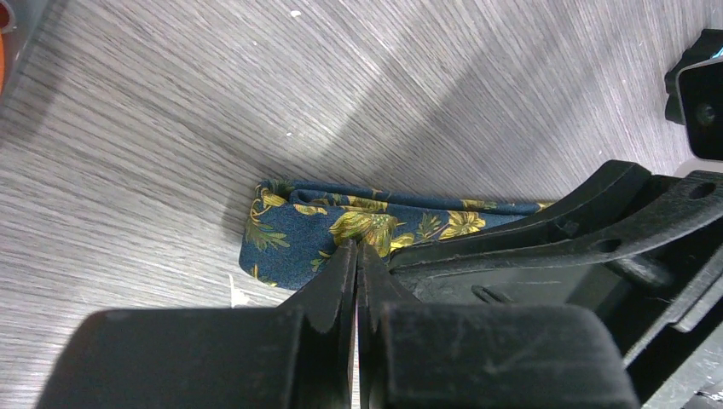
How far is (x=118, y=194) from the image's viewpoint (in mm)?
131

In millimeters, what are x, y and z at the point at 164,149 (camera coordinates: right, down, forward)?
(-71, -21, 132)

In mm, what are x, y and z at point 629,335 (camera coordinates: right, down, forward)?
(87, 41, 118)

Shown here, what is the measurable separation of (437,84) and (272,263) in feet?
0.377

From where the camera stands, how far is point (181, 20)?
0.118 meters

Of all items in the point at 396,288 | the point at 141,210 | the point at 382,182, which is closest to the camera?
the point at 396,288

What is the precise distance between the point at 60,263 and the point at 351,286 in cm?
11.2

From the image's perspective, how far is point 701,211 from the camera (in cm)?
11.1

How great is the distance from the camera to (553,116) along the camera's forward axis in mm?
234

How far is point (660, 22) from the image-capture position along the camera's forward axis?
0.247 m

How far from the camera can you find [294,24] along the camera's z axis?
0.445ft

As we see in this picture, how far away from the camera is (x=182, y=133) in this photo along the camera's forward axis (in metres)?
0.133

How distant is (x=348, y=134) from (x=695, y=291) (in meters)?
0.135

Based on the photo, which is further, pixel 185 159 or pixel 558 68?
pixel 558 68

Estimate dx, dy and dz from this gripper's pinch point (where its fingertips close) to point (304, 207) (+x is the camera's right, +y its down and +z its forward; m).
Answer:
(-0.022, -0.018, 0.009)

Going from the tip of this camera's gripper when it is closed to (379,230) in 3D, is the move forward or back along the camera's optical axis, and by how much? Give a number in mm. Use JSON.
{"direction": "forward", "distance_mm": 29}

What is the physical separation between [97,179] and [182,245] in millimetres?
40

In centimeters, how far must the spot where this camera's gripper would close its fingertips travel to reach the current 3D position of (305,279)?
2.9

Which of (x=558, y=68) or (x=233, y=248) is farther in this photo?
(x=558, y=68)

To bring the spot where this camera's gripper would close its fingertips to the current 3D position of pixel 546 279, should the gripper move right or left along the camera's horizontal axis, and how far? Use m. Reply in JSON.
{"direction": "right", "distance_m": 0.069}

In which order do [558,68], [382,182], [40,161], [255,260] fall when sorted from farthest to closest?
[558,68], [382,182], [255,260], [40,161]

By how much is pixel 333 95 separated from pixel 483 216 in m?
0.128

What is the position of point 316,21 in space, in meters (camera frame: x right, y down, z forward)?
(-0.017, -0.070, 0.139)

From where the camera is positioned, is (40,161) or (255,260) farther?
(255,260)

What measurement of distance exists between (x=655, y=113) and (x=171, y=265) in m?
0.366

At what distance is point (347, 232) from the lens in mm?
167

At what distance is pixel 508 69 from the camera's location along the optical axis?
0.648 feet
